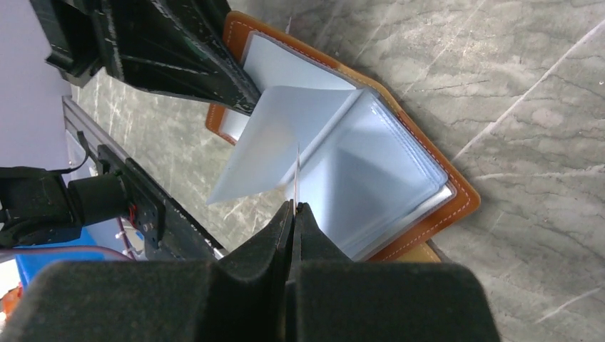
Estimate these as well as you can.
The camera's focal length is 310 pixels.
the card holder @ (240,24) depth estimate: 16.2 centimeters
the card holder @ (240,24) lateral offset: 3.0 centimeters left
